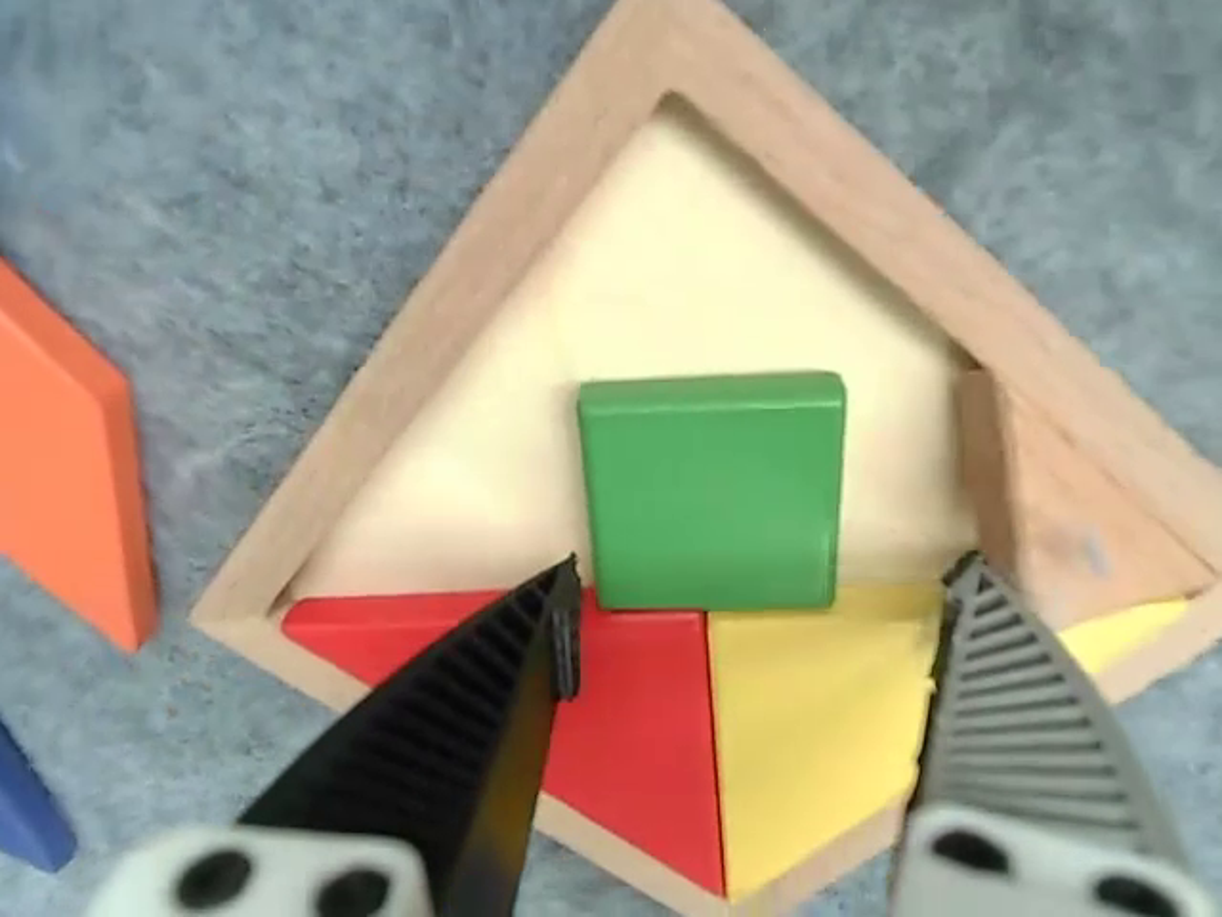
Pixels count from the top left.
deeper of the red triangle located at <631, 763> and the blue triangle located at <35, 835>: the blue triangle
